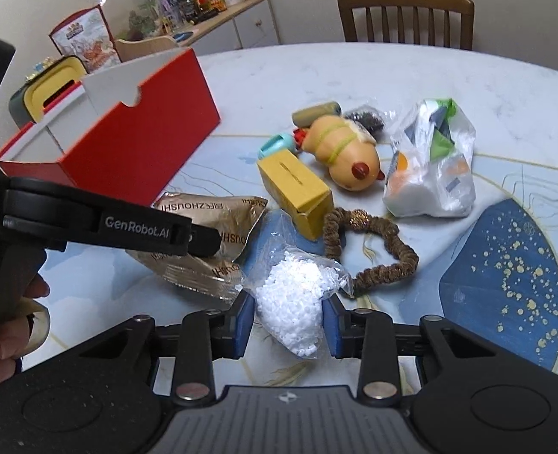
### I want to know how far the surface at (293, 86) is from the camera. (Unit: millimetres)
420

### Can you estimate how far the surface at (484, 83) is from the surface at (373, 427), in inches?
17.9

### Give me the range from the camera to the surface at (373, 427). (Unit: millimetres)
45

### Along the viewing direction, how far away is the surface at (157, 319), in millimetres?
227

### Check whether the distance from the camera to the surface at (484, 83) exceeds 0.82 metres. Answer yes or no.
No.

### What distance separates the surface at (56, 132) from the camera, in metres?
0.412

